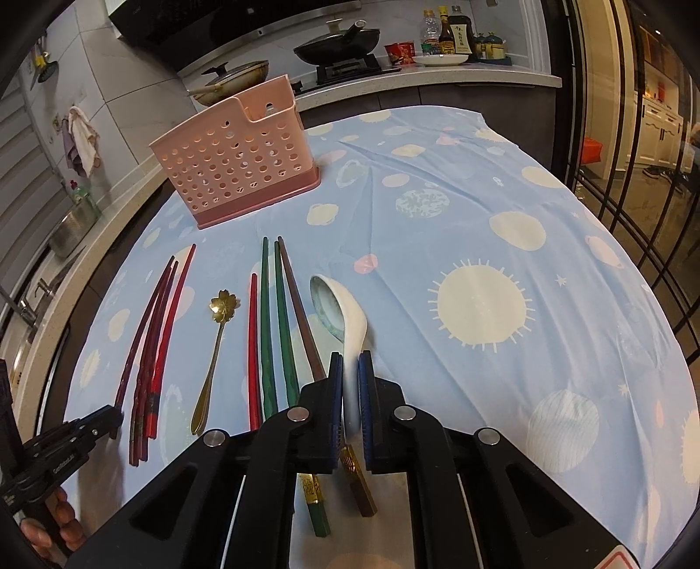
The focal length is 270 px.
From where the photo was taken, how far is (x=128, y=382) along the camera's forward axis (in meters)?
0.19

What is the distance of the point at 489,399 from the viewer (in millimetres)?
122

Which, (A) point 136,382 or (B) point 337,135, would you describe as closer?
(A) point 136,382

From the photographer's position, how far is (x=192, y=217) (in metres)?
0.37

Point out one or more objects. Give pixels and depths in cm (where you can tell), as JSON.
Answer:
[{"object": "white ceramic spoon", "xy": [346, 315]}, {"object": "gold flower spoon", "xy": [219, 336], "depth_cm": 19.5}, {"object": "pink perforated utensil holder", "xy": [237, 163], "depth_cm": 26.7}, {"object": "blue patterned cloth", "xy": [480, 218], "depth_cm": 20.8}]

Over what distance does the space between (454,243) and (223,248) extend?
236 millimetres

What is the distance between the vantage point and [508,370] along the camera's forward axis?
0.421ft

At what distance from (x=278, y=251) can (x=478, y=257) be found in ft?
0.56

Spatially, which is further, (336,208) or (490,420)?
(336,208)

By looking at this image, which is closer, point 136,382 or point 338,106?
point 136,382

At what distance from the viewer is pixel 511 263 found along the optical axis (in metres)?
0.17

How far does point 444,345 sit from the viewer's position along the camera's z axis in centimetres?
14.9

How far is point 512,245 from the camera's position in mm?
182

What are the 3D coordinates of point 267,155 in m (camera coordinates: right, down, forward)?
(-0.096, -0.158, 0.269)

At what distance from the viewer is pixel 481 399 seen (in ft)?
0.41

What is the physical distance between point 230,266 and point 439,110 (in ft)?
1.52

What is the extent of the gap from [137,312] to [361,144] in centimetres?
38.7

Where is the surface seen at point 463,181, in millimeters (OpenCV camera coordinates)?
(115, -117, 247)
